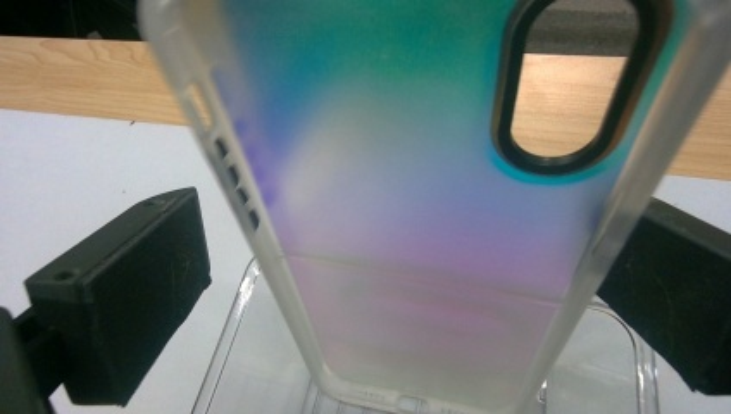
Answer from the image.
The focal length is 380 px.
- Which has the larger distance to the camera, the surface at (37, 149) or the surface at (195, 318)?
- The surface at (37, 149).
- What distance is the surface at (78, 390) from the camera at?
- Around 62 mm.
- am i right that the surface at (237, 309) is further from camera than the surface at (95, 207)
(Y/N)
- N.
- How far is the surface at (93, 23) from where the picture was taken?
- Around 1269 mm.
